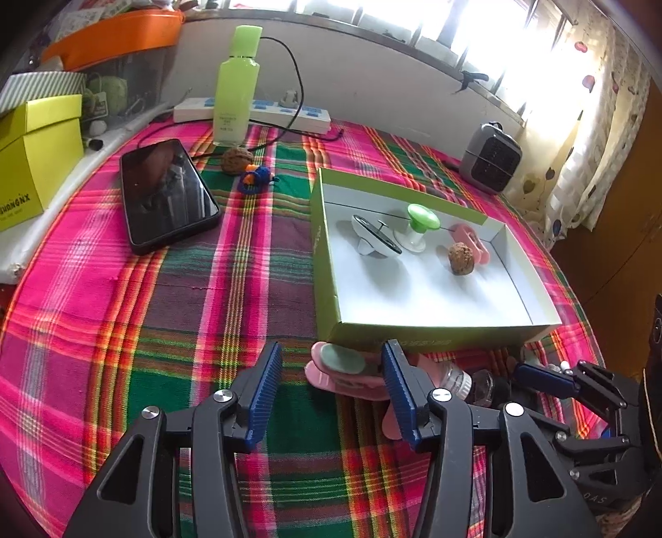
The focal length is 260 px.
Is the plaid tablecloth near x=124, y=315 nearer to the camera than the black phone near x=168, y=195, or the other way round?

The plaid tablecloth

Is the point at x=248, y=270 nearer to the camera than the pink clip near x=344, y=368, or the other way round?

The pink clip near x=344, y=368

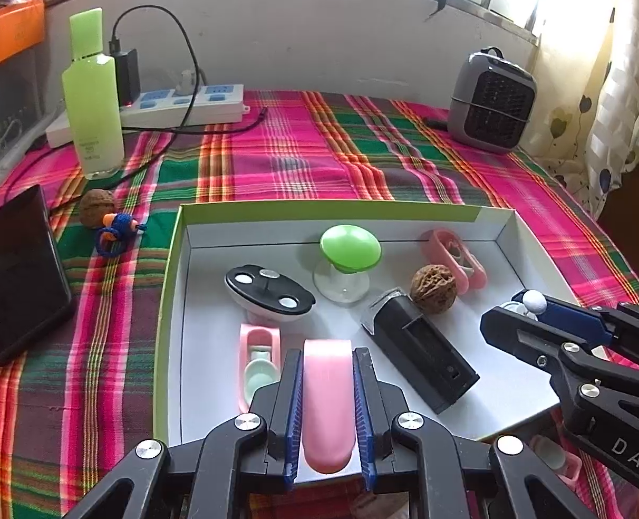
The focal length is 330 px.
Is the walnut near x=97, y=208 nearer to the camera than the black block near x=419, y=350, or the other way round?

The black block

Is the white cap near x=379, y=513 nearer to the camera than the green bottle near x=92, y=97, or the other way round?

The white cap

